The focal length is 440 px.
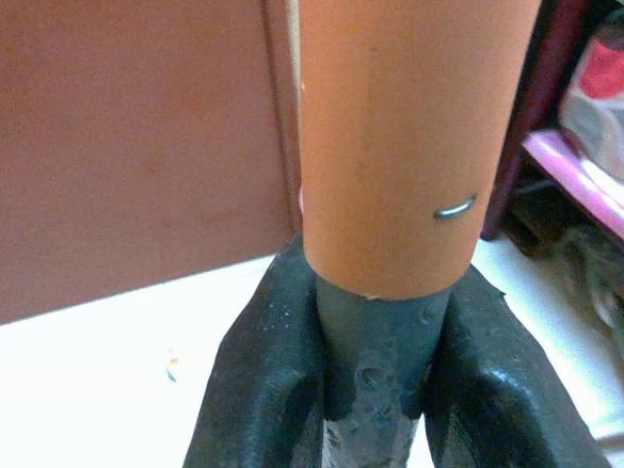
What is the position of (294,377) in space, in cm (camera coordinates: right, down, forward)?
(-0.2, 2.0, 6.0)

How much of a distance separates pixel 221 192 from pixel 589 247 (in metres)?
0.77

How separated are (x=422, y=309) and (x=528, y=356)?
1.6cm

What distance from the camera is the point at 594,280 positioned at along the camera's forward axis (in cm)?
86.7

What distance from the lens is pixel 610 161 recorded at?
2.348 feet

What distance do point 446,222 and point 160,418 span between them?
0.92 m

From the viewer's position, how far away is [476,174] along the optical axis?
56 millimetres

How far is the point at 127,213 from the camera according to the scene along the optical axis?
2.935 feet

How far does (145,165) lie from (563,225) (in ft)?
2.94

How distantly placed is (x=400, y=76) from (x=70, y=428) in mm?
1003

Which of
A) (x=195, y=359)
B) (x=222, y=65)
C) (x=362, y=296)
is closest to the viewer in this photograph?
(x=362, y=296)

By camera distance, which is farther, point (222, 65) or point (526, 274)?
point (526, 274)

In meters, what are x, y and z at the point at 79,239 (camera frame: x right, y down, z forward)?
(-0.478, 0.011, 0.902)

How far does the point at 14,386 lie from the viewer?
2.986 ft

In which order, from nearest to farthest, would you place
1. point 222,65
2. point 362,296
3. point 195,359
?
point 362,296 < point 222,65 < point 195,359

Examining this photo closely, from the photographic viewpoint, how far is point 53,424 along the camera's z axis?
853mm

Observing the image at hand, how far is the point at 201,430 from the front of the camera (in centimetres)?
5.8

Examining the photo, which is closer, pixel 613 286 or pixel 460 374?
pixel 460 374

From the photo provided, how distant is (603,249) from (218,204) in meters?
0.80

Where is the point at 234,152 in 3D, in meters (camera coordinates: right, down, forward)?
(-0.155, -0.163, 0.871)

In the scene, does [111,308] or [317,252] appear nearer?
[317,252]

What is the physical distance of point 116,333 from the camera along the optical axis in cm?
97.8

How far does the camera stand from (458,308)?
68mm
